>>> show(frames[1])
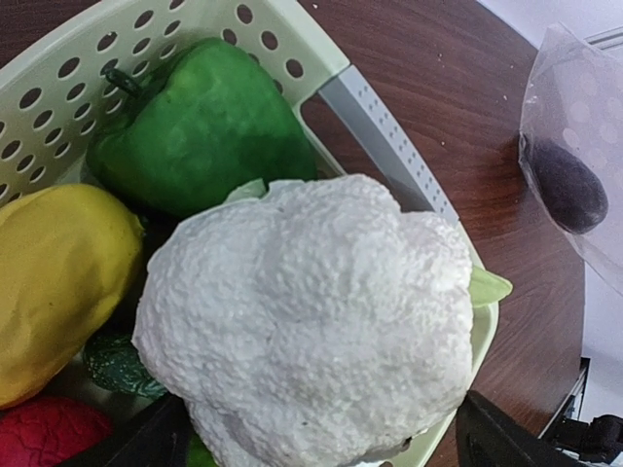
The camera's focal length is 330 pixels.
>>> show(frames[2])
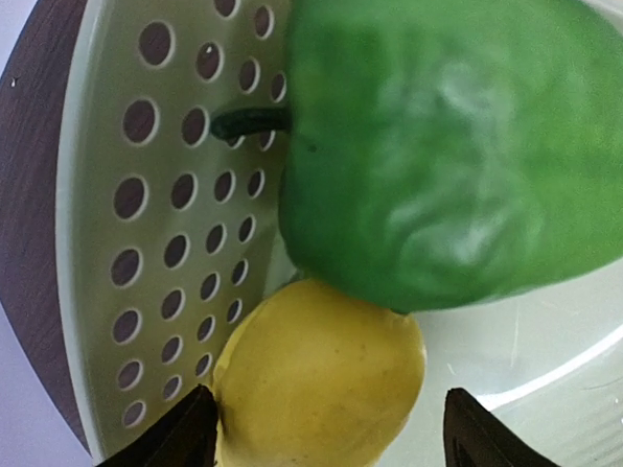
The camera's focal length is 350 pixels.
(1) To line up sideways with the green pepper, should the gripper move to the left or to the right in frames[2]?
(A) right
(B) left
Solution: (A) right
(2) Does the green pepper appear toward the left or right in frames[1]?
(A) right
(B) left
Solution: (B) left
